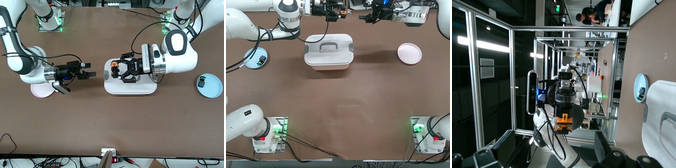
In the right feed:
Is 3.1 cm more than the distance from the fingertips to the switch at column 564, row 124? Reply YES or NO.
NO
